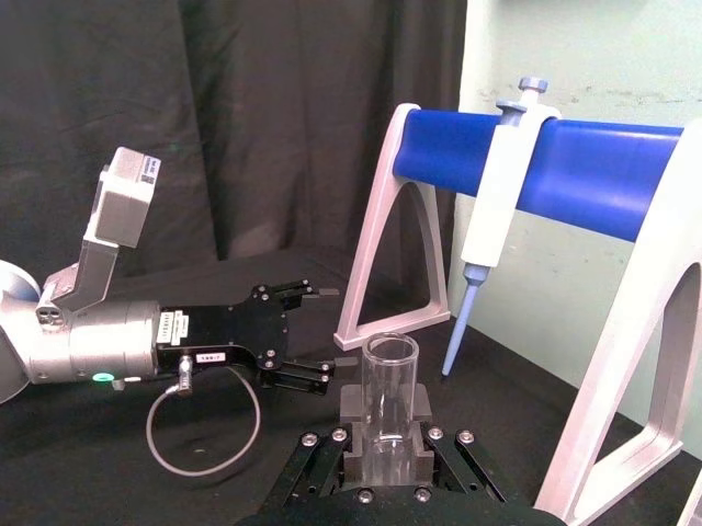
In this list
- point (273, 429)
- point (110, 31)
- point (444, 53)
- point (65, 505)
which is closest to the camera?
point (65, 505)

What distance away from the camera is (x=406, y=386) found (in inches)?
5.46

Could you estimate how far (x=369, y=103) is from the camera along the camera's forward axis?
30.87 inches

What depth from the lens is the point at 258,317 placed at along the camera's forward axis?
354 millimetres

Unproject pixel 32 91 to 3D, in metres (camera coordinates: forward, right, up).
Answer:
(0.558, -0.415, 0.225)

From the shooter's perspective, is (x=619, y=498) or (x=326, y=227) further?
(x=326, y=227)

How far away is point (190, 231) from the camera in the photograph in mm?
727

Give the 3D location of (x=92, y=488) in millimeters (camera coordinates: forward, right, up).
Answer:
(345, -208, -181)

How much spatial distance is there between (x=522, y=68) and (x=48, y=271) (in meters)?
0.838

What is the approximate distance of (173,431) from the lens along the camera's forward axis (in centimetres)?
39.9

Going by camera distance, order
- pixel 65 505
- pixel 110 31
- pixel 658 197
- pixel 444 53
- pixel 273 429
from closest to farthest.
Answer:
1. pixel 658 197
2. pixel 65 505
3. pixel 273 429
4. pixel 110 31
5. pixel 444 53

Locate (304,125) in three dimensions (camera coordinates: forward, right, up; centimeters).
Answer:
(75.6, -8.1, 24.3)

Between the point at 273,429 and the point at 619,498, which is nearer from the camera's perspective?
the point at 619,498

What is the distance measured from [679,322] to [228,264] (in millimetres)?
644

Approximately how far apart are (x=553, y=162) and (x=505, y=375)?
266 millimetres

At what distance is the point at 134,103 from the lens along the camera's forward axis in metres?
0.615

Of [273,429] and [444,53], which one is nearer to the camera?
[273,429]

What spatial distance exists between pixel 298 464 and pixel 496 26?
0.842m

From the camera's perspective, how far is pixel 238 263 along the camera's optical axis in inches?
30.23

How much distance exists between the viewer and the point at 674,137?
24.6 centimetres

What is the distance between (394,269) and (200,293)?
454 millimetres

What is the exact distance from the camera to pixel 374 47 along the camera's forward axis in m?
0.750

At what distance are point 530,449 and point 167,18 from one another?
27.14 inches
